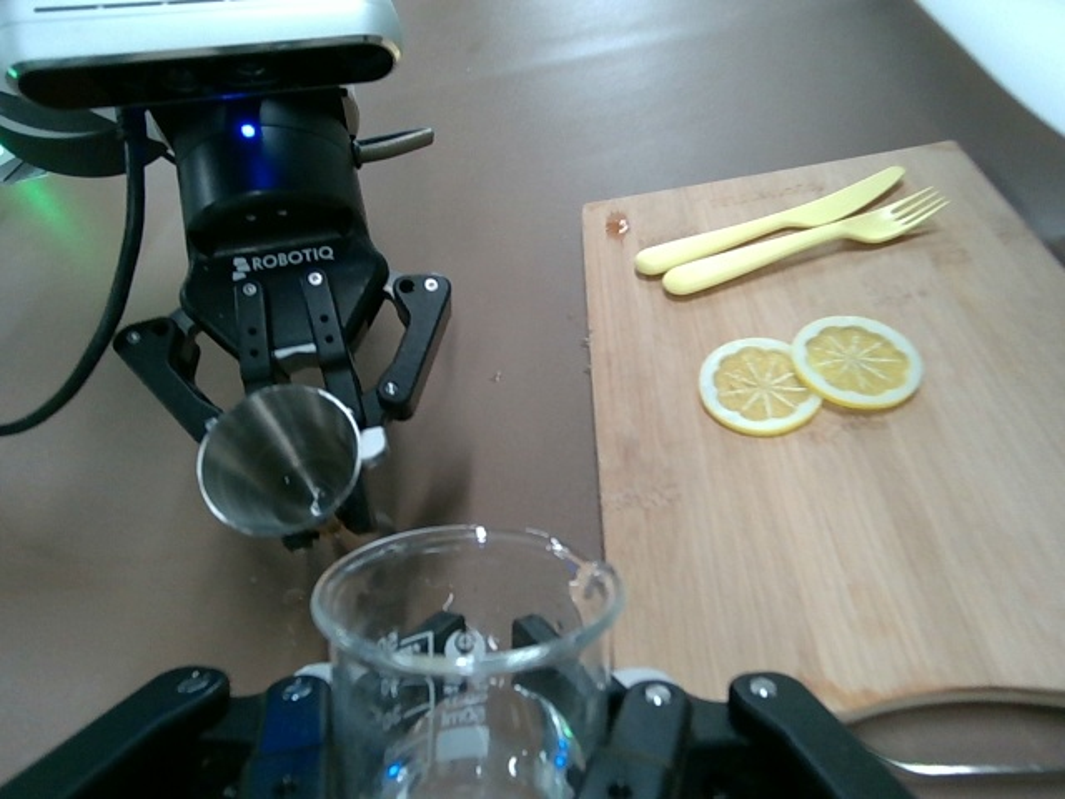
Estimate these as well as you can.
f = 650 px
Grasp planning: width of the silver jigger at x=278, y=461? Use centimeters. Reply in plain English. The physical width of the silver jigger at x=278, y=461 comes out to 4.5 centimeters.
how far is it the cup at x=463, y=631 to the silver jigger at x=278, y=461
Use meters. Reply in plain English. The segment joining the cup at x=463, y=631 and the silver jigger at x=278, y=461 has a length of 0.093 meters.
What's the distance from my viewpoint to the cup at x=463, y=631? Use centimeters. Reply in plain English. The range from the camera to the cup at x=463, y=631 is 14.4 centimeters.
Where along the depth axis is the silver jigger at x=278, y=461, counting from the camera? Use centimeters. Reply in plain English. The silver jigger at x=278, y=461 appears at a camera distance of 20.2 centimeters.
